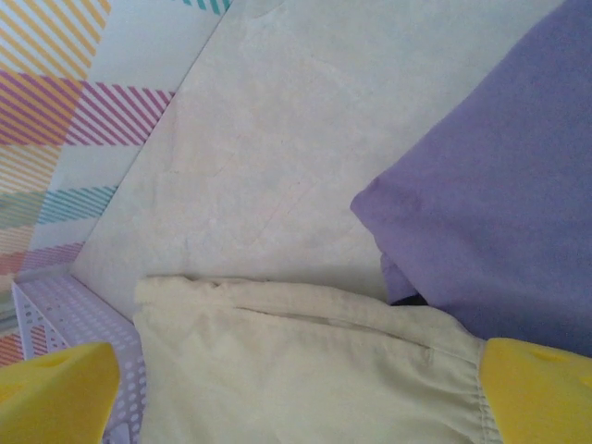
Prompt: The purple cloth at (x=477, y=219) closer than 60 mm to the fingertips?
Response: No

